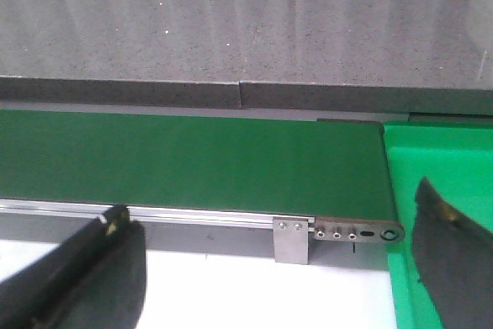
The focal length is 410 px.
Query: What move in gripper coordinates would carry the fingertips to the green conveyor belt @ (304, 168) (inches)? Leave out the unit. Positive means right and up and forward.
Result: +1.4, -5.3, +11.6
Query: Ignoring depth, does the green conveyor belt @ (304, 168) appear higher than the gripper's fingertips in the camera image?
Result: Yes.
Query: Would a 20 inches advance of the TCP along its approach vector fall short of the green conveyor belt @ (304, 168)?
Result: No.
